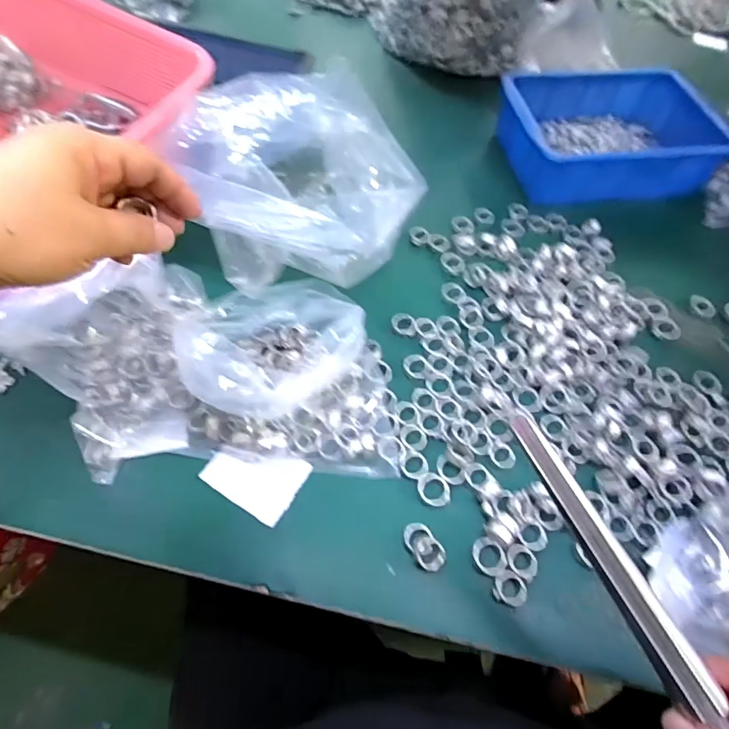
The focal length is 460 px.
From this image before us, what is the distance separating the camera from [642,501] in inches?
14.62

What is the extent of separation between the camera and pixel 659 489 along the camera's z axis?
0.373 metres

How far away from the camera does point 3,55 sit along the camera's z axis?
435 mm

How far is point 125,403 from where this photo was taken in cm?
37.8

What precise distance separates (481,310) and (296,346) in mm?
193

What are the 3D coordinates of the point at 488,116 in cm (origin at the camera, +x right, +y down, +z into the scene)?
(17.2, -34.4, 64.4)

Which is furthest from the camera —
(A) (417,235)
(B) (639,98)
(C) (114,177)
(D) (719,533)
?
(B) (639,98)

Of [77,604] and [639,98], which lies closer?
[639,98]

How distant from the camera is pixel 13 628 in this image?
895 mm

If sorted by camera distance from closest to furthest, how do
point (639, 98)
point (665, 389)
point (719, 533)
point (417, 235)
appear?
point (719, 533) → point (665, 389) → point (417, 235) → point (639, 98)

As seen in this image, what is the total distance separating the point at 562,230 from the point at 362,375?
30.6 centimetres

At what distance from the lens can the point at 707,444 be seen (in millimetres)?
397

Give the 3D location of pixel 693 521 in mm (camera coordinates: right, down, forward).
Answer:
(253, 120, 355)

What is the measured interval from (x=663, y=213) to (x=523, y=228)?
188mm

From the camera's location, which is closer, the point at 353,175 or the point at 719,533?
the point at 719,533

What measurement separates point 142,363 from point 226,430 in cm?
8.8

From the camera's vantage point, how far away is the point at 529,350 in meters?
0.430

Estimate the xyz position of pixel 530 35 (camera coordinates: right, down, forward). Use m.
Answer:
(0.248, -0.491, 0.691)

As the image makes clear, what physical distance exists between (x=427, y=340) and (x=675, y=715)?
12.03 inches

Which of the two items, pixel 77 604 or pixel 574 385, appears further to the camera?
pixel 77 604

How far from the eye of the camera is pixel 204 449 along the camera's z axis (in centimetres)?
38.2

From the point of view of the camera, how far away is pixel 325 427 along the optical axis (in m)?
0.379
